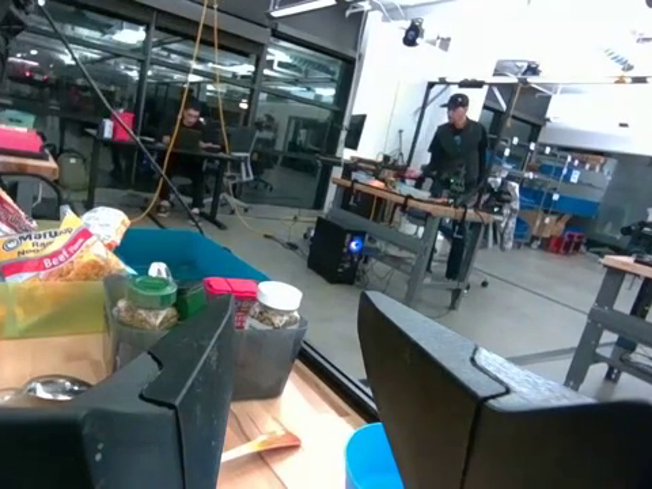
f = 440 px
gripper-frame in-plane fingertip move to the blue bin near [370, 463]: Right: 7.2 cm, down: 23.0 cm.
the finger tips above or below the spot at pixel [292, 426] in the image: Above.
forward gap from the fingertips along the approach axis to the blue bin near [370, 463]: 16.6 cm.
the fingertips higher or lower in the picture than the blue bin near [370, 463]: Higher.
